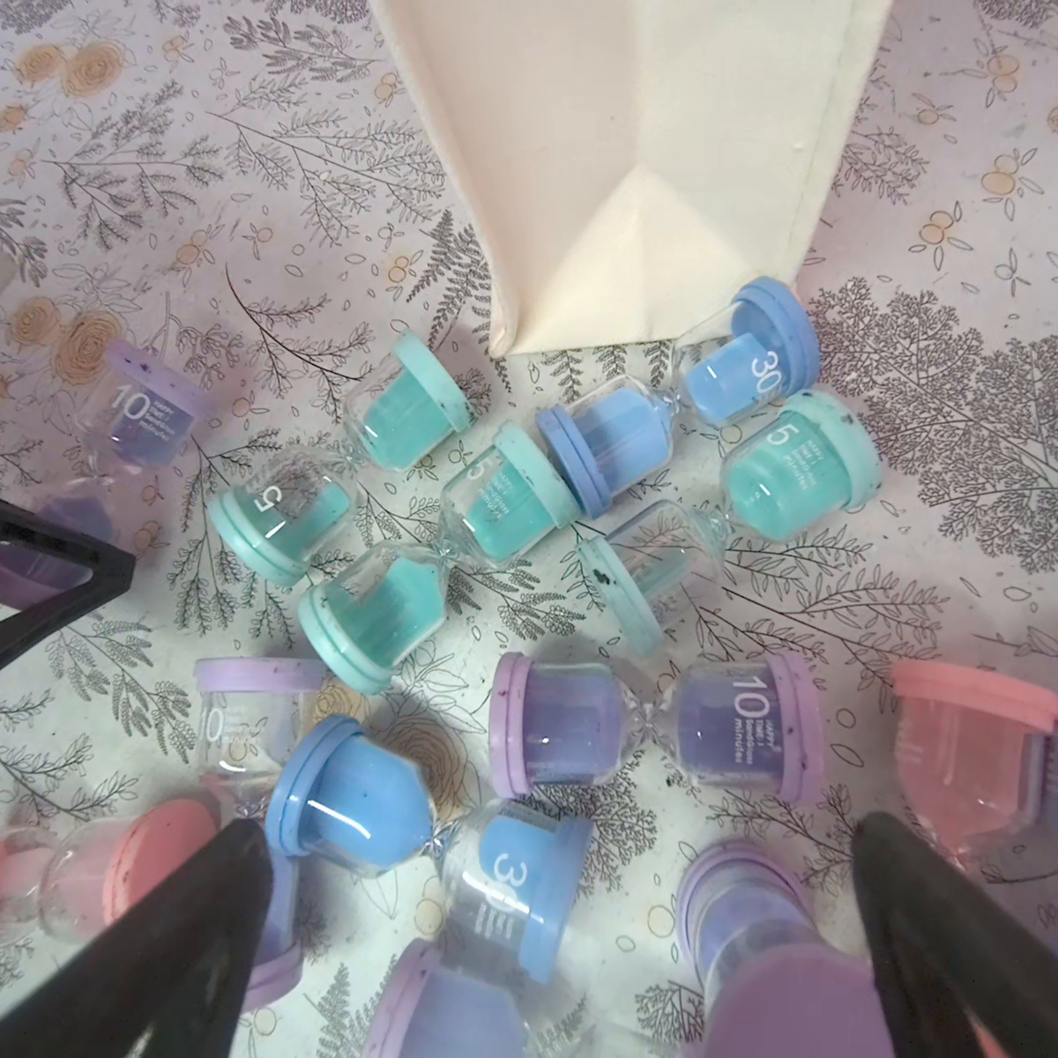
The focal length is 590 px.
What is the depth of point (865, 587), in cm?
22.2
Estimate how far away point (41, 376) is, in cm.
30.2
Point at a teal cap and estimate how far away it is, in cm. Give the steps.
Pixel: (817, 406)
Endpoints: (804, 390), (873, 496)
Size in the image = √((873 - 804)² + (496 - 390)²) = 126 px
Physical size ≈ 4.0 cm
Depth = focal length × physical size / size in the image = 590 × 4.0 / 126 = 18.7 cm
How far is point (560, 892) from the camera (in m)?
0.177
